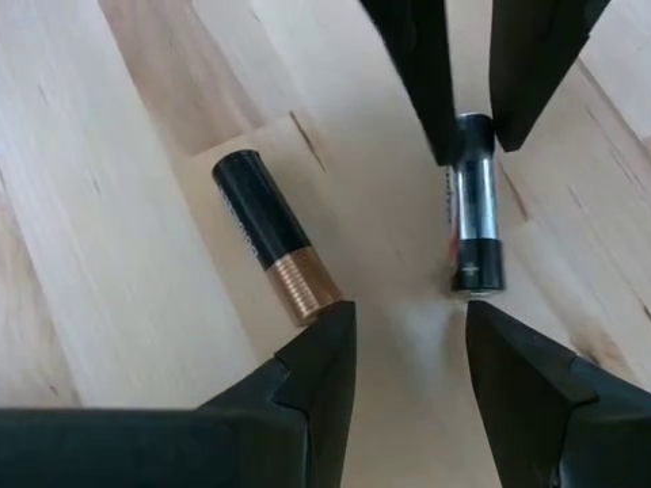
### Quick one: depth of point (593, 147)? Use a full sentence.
The distance from the camera to point (593, 147) comes out to 0.127m.

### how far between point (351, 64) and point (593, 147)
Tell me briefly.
Measured point to point, point (351, 64) and point (593, 147) are 0.079m apart.

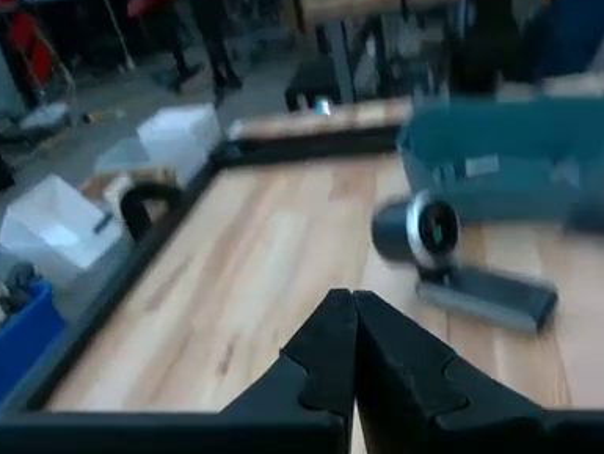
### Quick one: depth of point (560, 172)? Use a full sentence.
The distance from the camera to point (560, 172) comes out to 0.537m.

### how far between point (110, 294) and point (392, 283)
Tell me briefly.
Measured point to point, point (110, 294) and point (392, 283) are 0.287m apart.

